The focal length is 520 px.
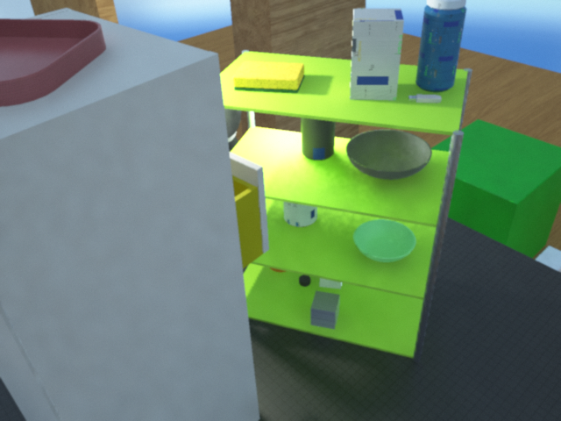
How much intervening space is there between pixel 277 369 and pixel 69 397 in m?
0.533

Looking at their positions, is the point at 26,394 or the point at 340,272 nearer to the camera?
the point at 26,394

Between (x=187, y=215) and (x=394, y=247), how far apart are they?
570 millimetres

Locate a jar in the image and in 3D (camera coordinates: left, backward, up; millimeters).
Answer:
(440, 44), at (-248, -801, 258)

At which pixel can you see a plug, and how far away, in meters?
(425,98), 0.819 meters

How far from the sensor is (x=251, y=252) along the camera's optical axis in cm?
77.1

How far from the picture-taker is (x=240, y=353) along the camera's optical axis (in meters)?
0.816

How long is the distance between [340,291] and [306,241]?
188 mm

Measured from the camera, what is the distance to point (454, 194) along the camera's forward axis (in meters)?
2.290

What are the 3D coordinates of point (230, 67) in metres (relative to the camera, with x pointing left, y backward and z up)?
(0.094, -0.982, 0.273)

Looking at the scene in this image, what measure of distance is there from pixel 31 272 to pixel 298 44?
2227 millimetres

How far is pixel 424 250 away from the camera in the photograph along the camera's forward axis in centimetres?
105.0

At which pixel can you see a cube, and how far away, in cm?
(325, 310), 108.7 cm

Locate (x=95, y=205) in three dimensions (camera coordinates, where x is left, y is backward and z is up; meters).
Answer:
(0.180, -0.503, 0.005)

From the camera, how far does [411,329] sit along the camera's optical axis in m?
1.104

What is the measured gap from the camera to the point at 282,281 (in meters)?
1.237

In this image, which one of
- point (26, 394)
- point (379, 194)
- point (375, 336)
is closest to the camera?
point (26, 394)

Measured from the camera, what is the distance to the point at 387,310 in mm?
1148

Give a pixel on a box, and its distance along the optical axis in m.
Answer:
(376, 53), 0.794 m

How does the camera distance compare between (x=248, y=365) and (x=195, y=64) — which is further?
(x=248, y=365)

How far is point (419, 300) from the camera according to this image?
116.9 cm
